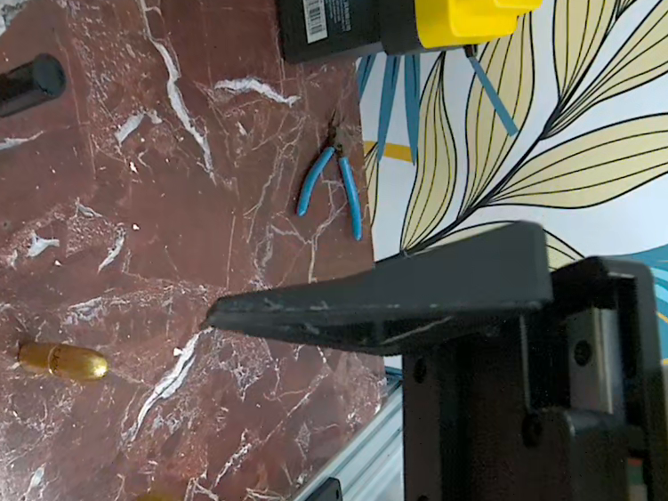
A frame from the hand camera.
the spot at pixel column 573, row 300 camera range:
17.7 cm
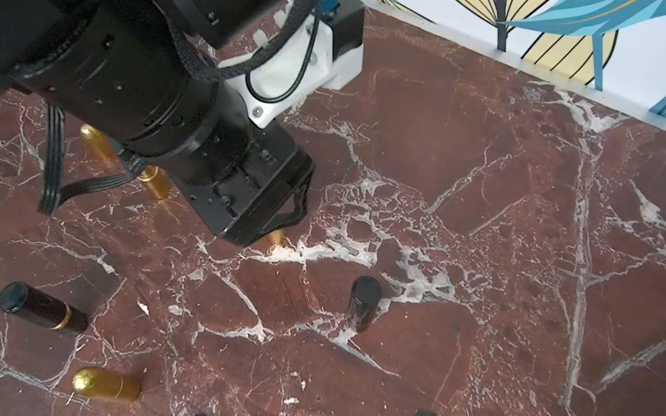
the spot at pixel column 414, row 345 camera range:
33.8 cm
